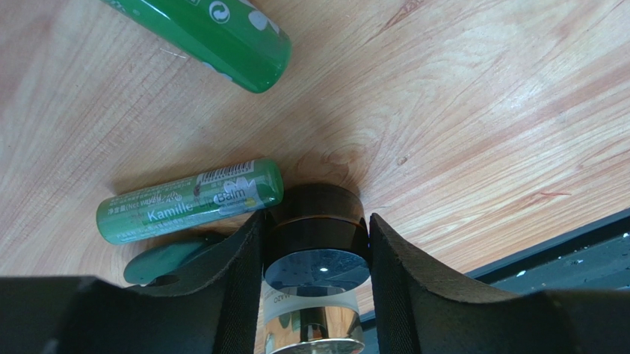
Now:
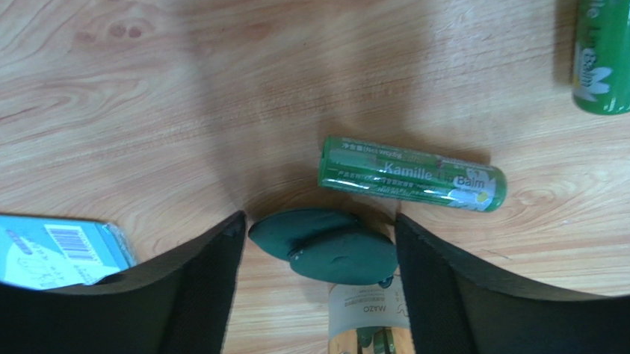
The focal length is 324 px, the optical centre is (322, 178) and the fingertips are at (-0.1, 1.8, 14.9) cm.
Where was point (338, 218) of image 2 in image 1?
[181, 247]
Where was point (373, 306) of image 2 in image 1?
[280, 296]
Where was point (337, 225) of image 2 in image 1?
[189, 250]
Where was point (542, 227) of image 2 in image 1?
[385, 172]
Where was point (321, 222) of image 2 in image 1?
[167, 256]
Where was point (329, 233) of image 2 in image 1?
[187, 259]
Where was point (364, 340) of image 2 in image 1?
[284, 322]
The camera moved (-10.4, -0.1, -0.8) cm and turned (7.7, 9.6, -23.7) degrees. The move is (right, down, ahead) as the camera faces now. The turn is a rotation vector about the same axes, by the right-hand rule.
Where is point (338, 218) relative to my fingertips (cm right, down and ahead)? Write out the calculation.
Match in image 1: (181, 247)
Lens distortion: small
Without the rotation = (181, 247) rotated by (-7.7, -9.6, 23.7) degrees = (79, 218)
Shift in x = 79 - 338 = -259 px
Pixels from centre = 79 - 322 = -243 px
Depth = (focal length * move right - pixels from centre * move ahead) / shift = (324 * (-10.4) - (-243) * (-0.8)) / (-259) = (-3369.6 - 194.4) / (-259) = -3564 / (-259) = 13.8 cm
Right of the camera = (x - centre x) * depth / focal length = (338 - 322) * 13.8 / 324 = 0.7 cm
Down from the camera = (y - centre y) * depth / focal length = (218 - 178) * 13.8 / 324 = 1.7 cm
From the fingertips = (right, down, depth) - fingertips = (0.7, 1.7, 13.8) - (-0.1, 1.8, 14.9) = (0.8, -0.1, -1.1) cm
Is that point where the fingertips would close? maybe
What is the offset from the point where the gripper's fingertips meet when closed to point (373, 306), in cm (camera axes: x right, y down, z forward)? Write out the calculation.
Match in image 1: (280, 296)
Lens distortion: small
Without the rotation = (280, 296) rotated by (-7.7, -9.6, 23.7) degrees = (161, 312)
Shift in x = 161 - 373 = -212 px
Pixels from centre = 161 - 322 = -161 px
Depth = (focal length * move right - pixels from centre * move ahead) / shift = (324 * (-10.4) - (-161) * (-0.8)) / (-212) = (-3369.6 - 128.8) / (-212) = -3498.4 / (-212) = 16.5 cm
Right of the camera = (x - centre x) * depth / focal length = (373 - 322) * 16.5 / 324 = 2.6 cm
Down from the camera = (y - centre y) * depth / focal length = (306 - 178) * 16.5 / 324 = 6.5 cm
From the fingertips = (right, down, depth) - fingertips = (2.6, 6.5, 16.5) - (-0.1, 1.8, 14.9) = (2.7, 4.7, 1.6) cm
Is that point where the fingertips would close? no
